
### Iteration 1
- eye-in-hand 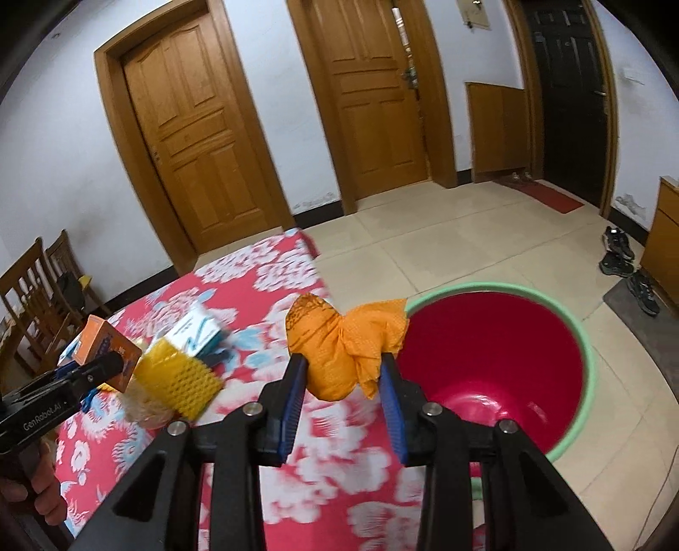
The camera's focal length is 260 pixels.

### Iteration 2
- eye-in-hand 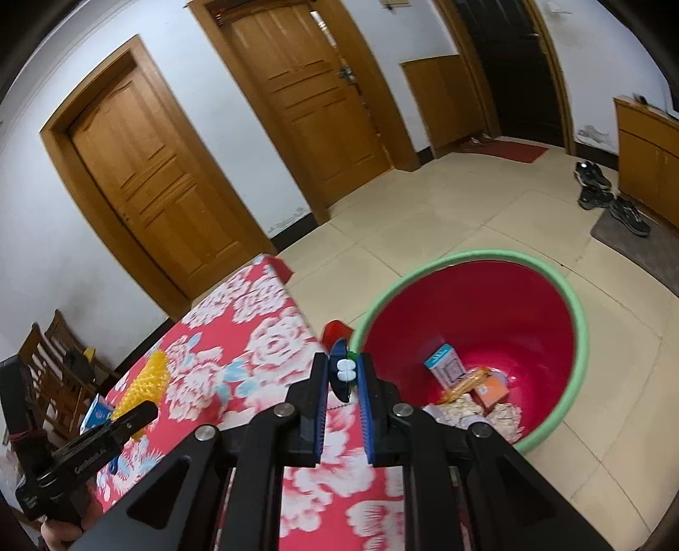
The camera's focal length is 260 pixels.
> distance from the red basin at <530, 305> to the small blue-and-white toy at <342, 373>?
Roughly 27 centimeters
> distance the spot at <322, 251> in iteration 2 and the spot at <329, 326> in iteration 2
Roughly 123 centimeters
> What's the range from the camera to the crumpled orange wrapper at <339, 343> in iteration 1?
Roughly 12 centimeters
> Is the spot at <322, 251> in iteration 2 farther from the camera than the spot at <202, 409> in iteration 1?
Yes
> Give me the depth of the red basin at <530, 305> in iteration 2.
Roughly 25 centimeters
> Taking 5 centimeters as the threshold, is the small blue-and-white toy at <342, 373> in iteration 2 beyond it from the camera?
Yes
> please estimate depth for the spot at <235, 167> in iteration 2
Roughly 142 centimeters
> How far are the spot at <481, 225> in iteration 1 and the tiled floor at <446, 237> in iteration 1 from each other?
Roughly 28 centimeters
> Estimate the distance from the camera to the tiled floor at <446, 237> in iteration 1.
Roughly 134 centimeters
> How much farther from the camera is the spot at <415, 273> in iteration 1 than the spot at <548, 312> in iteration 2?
96 centimeters
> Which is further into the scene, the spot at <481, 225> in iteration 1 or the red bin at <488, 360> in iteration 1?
The spot at <481, 225> in iteration 1
